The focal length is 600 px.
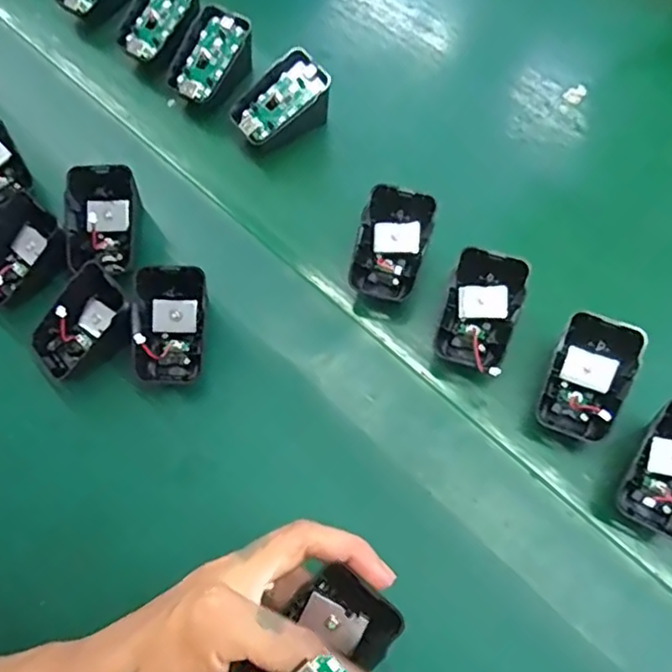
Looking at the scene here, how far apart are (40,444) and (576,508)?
0.331m

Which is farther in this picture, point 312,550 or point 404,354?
point 404,354

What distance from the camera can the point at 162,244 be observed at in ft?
1.401

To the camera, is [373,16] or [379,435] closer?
[379,435]

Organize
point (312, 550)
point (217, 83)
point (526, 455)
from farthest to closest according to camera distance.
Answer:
point (217, 83) → point (526, 455) → point (312, 550)

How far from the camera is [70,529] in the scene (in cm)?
38.7

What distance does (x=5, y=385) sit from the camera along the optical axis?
0.374m

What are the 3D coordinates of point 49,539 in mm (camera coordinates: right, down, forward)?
(-189, 134, 385)

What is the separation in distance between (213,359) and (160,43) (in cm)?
26.4

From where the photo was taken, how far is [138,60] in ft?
1.591

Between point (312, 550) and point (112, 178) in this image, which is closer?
point (312, 550)

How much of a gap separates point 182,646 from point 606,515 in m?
0.252

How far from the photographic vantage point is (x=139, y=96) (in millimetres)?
481

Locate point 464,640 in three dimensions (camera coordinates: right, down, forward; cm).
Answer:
(7.1, 16.9, 32.4)

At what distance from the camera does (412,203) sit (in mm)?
388

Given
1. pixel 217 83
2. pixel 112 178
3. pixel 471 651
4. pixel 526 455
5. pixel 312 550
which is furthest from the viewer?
pixel 217 83

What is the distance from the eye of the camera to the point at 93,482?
38.8cm

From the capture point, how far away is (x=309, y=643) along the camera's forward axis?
0.768ft

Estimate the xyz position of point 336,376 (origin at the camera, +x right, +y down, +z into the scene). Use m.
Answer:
(0.000, 0.025, 0.368)

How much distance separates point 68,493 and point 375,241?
0.853 feet

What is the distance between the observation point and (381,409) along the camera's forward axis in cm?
35.7

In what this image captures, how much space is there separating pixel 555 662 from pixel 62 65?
0.554m

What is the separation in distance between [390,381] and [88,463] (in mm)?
204
